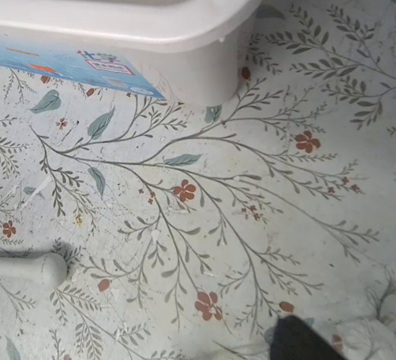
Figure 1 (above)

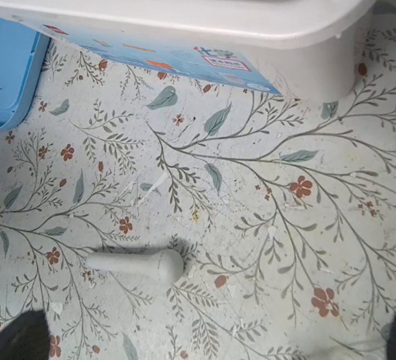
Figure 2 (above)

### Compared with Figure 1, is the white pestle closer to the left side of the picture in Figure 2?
no

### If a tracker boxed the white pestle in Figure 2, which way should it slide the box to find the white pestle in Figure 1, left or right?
left

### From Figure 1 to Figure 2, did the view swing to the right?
no

